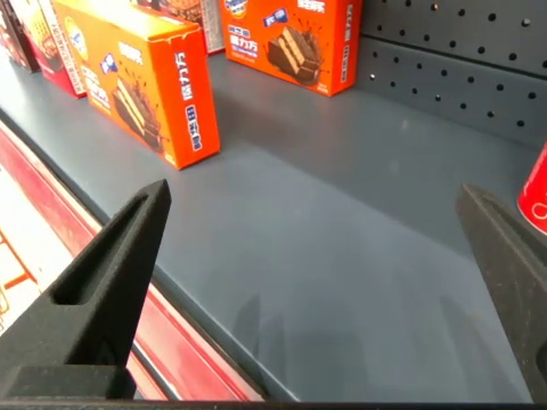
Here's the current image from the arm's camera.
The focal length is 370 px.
[INFO] point <307, 78> depth value (centimetres): 43.9
[INFO] less depth (point <439, 165> vs point <359, 269>): point <359, 269>
[INFO] lens-to-point <348, 288> distance (centimetres): 21.8
[INFO] depth to point <286, 68> (centimetres): 45.4
[INFO] point <147, 103> depth value (centimetres): 30.2
[INFO] 3D distance between point <359, 269> and point <286, 68> (centimetres): 30.8
[INFO] depth reading for point <230, 194> (centimetres): 28.3
